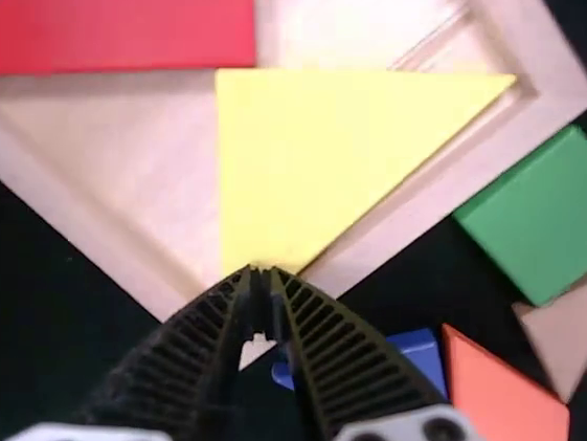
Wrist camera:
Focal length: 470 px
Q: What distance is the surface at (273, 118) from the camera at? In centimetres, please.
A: 12.3 cm
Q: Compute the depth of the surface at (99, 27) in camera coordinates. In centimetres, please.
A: 11.1 cm
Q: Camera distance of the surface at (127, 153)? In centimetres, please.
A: 12.6 cm
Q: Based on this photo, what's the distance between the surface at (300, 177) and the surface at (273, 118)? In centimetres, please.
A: 1.7 cm
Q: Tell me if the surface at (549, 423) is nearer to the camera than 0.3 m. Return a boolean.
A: True
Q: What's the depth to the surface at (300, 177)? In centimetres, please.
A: 12.8 cm
